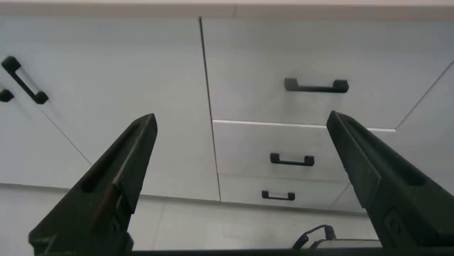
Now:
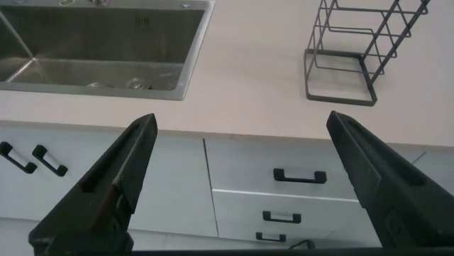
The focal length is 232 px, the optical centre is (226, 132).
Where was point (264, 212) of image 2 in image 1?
[271, 154]
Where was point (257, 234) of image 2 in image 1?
[263, 193]
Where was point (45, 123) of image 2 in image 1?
out of view
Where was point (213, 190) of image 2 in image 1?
[214, 121]
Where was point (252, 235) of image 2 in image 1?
[258, 194]
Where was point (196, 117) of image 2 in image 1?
out of view
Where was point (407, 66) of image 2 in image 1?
out of view
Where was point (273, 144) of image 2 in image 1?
[284, 25]
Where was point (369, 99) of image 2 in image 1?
out of view
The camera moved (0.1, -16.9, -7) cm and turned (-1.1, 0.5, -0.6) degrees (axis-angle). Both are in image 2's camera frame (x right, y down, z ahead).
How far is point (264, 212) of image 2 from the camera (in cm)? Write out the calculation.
In image 1: (271, 154)
Lens distortion: small
Corrected for the turn = (271, 154) rotated by (1.1, -0.5, 0.6) degrees = (269, 150)
Shift in y = 150 - 212 = -62 px
Pixels from centre = 150 - 132 = 18 px
Depth = (focal length · move down - pixels from centre · move ahead) / shift = (232 · (-16.9) - 18 · (-7)) / (-62) = (-3920.8 - (-126)) / (-62) = -3794.8 / (-62) = 61.2 cm
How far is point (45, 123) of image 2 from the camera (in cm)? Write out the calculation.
In image 1: out of view, so can't triangulate
Estimated depth ≈ 37.0 cm
